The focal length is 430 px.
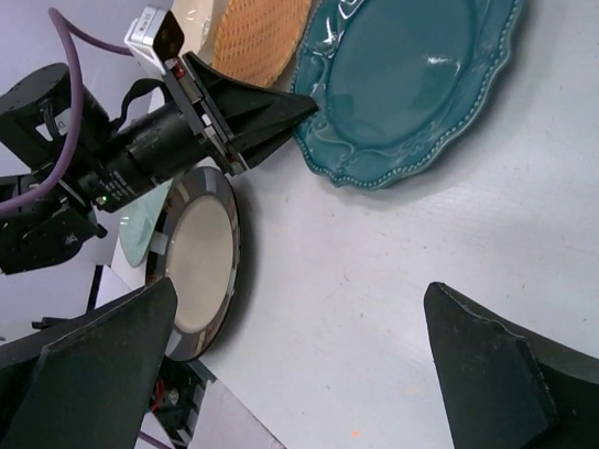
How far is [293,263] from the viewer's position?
1.280ft

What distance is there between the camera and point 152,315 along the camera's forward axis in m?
0.13

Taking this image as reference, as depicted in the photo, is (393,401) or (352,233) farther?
(352,233)

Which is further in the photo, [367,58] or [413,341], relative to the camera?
[367,58]

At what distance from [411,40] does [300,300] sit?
0.23 meters

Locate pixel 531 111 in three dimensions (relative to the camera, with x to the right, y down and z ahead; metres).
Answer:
(0.136, -0.066, 0.249)

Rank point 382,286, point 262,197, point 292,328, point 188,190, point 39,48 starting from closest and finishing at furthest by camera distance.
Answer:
point 382,286 → point 292,328 → point 262,197 → point 188,190 → point 39,48

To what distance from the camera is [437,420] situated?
0.843ft

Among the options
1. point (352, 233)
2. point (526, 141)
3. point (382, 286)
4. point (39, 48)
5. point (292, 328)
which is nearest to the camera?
point (526, 141)

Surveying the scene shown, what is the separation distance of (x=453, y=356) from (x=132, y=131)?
1.078 feet

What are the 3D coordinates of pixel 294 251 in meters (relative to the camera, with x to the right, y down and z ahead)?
(-0.004, 0.025, 0.392)

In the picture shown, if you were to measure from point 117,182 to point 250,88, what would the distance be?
0.14m

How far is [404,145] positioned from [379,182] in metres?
0.03

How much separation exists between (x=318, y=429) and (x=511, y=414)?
10.86 inches

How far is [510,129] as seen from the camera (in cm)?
25.6

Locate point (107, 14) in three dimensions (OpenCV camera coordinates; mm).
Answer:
(-315, -344, 731)

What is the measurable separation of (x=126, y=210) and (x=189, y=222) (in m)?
0.20

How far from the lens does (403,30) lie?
329 millimetres

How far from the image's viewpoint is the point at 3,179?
37.2cm

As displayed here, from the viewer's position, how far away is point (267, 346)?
399 millimetres

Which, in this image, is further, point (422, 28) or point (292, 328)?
point (292, 328)

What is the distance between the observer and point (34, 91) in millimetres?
316

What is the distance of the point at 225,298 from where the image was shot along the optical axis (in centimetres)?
44.0
